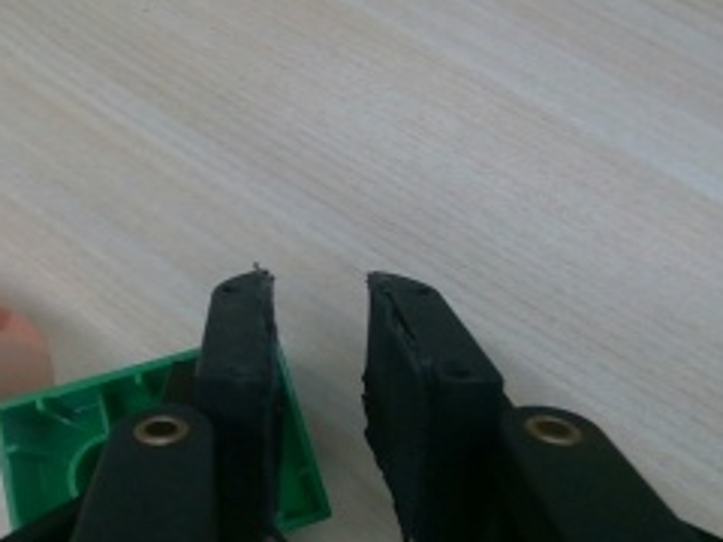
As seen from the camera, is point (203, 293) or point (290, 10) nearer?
point (203, 293)

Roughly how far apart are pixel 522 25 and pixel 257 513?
4.97 inches

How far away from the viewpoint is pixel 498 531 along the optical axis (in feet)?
0.247

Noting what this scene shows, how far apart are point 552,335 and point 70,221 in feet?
0.338

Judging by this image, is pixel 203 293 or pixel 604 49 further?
pixel 604 49

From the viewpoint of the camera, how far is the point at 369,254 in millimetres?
138

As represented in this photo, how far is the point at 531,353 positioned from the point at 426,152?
0.156ft

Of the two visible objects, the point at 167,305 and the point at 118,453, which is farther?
the point at 167,305

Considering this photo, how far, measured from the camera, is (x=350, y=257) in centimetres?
13.7

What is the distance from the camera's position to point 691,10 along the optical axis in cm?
15.9

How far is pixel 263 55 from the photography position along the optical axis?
0.150 m

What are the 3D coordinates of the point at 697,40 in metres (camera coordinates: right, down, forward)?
(0.073, -0.051, 0.157)

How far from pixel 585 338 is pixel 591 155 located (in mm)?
40

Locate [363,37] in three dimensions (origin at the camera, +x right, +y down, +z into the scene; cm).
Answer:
(0.0, -5.4, 15.3)

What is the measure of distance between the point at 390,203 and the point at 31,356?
0.258ft

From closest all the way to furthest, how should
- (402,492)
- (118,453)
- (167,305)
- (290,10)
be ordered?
(118,453)
(402,492)
(167,305)
(290,10)

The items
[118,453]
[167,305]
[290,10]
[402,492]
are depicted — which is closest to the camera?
[118,453]

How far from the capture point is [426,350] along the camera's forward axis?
80 millimetres

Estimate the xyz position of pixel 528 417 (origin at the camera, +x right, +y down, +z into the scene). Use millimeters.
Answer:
(18, 16, 76)

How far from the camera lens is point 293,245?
0.137m

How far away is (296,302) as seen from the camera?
0.134m

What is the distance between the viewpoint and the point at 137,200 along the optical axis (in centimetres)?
13.8

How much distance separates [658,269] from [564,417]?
7.5cm
